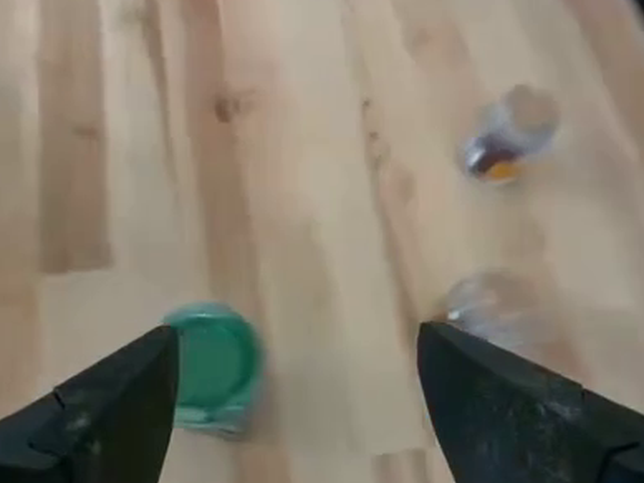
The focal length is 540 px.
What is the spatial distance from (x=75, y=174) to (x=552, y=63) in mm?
347

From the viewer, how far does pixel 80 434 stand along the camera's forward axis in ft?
0.193

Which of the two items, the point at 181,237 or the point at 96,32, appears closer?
the point at 181,237

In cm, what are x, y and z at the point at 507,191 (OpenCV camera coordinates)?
(11.8, -3.3, 36.7)

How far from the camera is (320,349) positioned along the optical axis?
30.8 cm

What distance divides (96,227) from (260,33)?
0.616 feet

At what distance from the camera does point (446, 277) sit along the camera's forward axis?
337mm

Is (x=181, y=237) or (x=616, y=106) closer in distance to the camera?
(x=181, y=237)

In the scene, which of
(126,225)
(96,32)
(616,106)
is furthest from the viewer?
(616,106)

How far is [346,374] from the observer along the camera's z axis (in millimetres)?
304

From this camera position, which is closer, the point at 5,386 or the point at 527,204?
the point at 5,386

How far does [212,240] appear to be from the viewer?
0.325m

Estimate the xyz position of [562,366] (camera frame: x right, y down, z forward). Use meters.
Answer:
(0.136, 0.072, 0.324)

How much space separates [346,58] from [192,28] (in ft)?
0.376

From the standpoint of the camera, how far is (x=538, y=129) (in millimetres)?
325

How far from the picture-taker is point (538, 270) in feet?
1.136

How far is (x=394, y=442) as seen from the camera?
0.964 ft

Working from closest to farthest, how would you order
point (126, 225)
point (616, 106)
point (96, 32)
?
point (126, 225)
point (96, 32)
point (616, 106)

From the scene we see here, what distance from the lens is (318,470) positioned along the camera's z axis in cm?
28.2

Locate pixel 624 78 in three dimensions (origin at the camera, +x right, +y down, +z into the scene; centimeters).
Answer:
(21.6, -11.7, 41.8)

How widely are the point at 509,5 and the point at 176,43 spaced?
0.838ft

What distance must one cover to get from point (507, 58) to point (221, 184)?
232mm

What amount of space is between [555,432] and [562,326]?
289 mm
